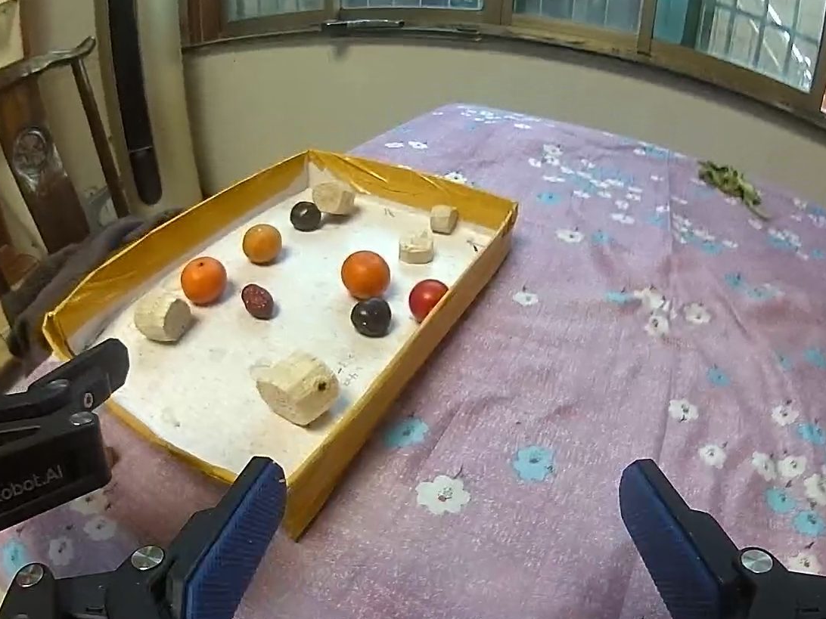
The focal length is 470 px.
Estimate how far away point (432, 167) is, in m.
0.53
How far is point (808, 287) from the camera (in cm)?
39.9
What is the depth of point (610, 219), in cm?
46.0
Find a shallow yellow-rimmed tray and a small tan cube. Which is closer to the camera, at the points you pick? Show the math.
Shallow yellow-rimmed tray: at (188, 397), depth ≈ 24.2 cm
Small tan cube: at (298, 388), depth ≈ 22.0 cm
Depths: 22.0 < 24.2
Closer: small tan cube
